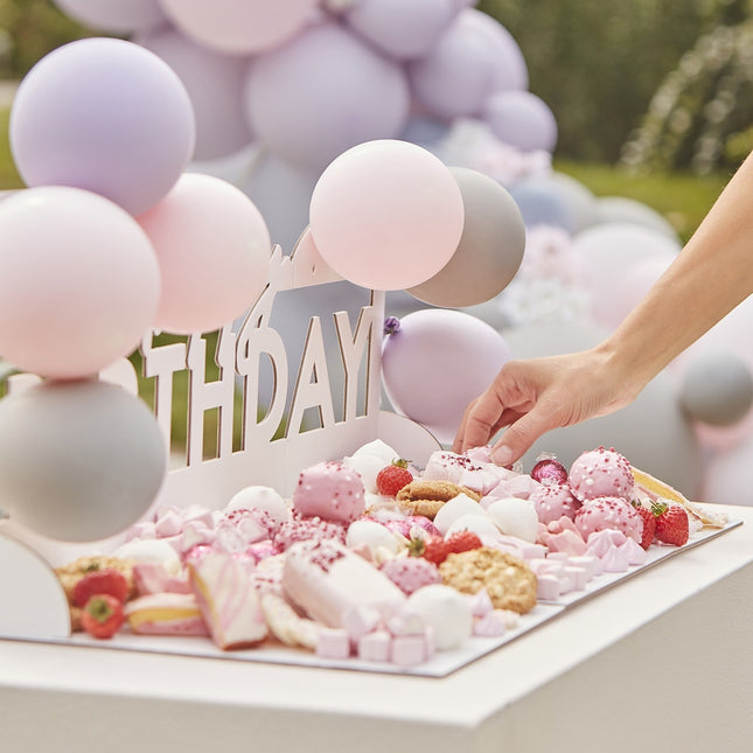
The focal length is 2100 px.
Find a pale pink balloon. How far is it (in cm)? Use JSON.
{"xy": [207, 253], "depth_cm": 143.2}
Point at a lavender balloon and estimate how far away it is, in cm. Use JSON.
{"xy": [104, 123], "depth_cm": 134.0}
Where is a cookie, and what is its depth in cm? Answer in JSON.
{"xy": [492, 577], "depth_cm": 141.3}
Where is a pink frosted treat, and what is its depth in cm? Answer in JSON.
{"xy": [335, 583], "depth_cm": 134.5}
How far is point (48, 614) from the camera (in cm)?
134.3
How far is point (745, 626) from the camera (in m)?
1.58
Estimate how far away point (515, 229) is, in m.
1.79
